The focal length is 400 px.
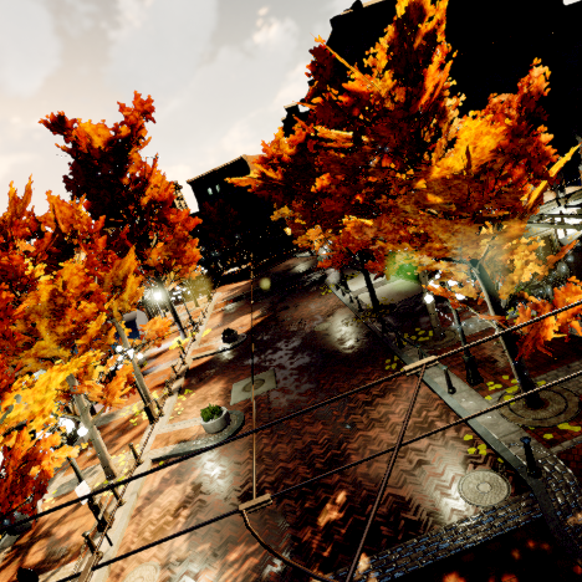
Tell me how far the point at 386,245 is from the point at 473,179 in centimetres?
228

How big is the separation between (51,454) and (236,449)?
660 centimetres

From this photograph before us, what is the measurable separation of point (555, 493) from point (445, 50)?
34.0ft

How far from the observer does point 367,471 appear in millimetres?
10246

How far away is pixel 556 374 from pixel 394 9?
18.4 metres

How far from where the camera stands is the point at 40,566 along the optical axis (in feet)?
36.7

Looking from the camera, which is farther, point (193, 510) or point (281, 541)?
point (193, 510)

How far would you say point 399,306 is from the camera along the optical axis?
20113 mm

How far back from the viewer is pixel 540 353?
1213cm

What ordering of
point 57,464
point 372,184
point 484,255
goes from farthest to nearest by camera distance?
point 372,184 > point 484,255 > point 57,464

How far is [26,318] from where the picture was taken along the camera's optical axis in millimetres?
12027

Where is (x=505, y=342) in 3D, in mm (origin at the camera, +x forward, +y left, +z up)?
(9563, -5169, -1229)

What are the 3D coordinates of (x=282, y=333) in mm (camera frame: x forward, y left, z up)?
(23063, 452, -2445)

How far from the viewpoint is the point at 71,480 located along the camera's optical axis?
1514 cm

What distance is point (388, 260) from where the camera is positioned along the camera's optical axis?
15.8m

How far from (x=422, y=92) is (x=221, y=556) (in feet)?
34.5

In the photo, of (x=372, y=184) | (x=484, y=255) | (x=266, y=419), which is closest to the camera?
(x=484, y=255)

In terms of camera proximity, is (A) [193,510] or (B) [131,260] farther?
(B) [131,260]

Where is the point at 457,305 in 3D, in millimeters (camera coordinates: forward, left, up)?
(10400, -4358, -361)

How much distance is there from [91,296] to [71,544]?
7643mm

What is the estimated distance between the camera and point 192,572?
926 cm

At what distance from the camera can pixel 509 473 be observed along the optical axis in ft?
28.5

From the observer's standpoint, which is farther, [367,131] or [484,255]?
[484,255]
